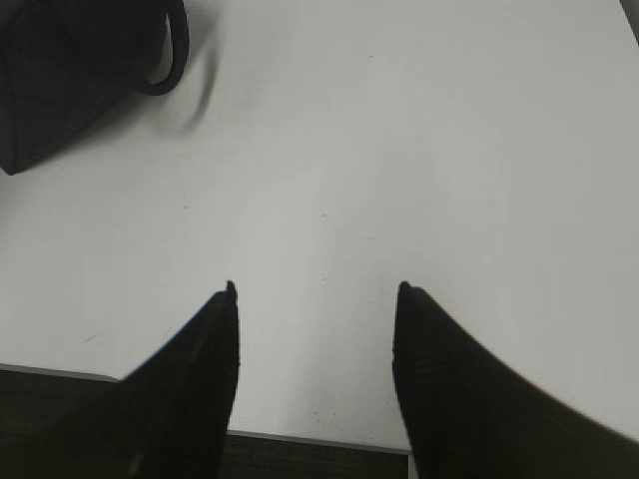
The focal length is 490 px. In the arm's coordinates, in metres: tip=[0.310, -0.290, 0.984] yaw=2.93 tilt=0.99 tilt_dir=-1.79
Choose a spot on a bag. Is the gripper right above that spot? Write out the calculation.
Bag: at (71, 71)
Where the gripper would land: (308, 449)
Offset right in the picture ≈ -0.176 m
Offset up in the picture ≈ 0.248 m
Picture right, in the arm's axes = (cos(yaw), sin(yaw)) = (cos(2.93), sin(2.93)) = (-0.978, 0.210)
Picture up, in the arm's axes = (-sin(yaw), cos(yaw)) = (-0.210, -0.978)
Move = offset right × picture right + offset up × picture up = -0.176 × (-0.978, 0.210) + 0.248 × (-0.210, -0.978) = (0.120, -0.280) m
Target = tip + move = (0.310, -0.290) + (0.120, -0.280) = (0.430, -0.570) m
Length of the move = √(0.120² + (-0.280)²) = 0.305 m
Lined up (within 0.02 m)? 0.305 ≥ 0.02, so no
